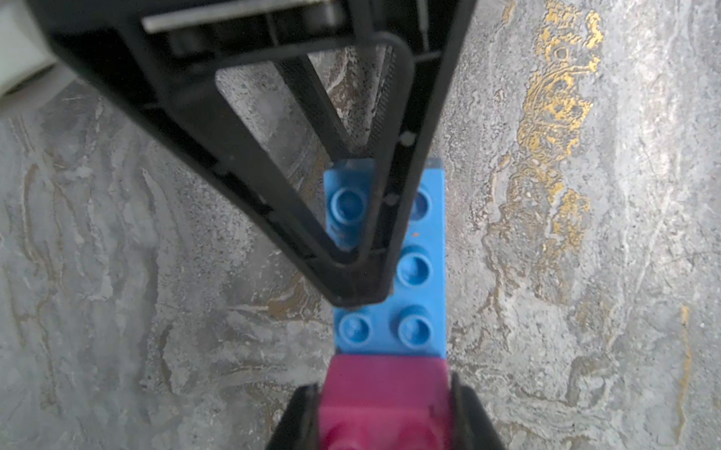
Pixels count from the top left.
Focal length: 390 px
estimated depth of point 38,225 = 22 centimetres
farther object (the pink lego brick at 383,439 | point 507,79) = point 507,79
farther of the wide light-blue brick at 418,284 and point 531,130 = point 531,130
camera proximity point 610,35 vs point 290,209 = point 290,209
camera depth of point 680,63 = 14 centimetres
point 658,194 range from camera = 15 centimetres
